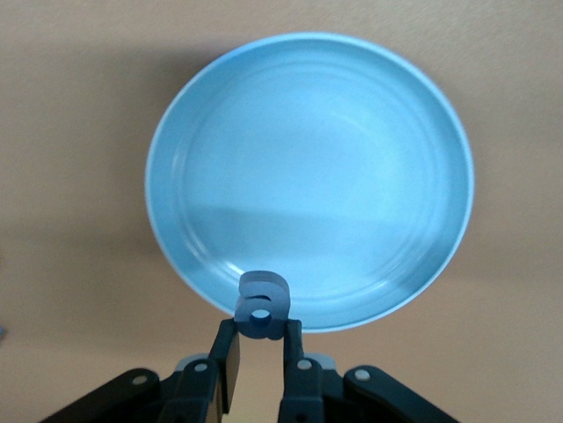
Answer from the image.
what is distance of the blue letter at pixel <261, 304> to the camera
Approximately 148 mm
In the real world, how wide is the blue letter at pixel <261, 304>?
Approximately 23 mm
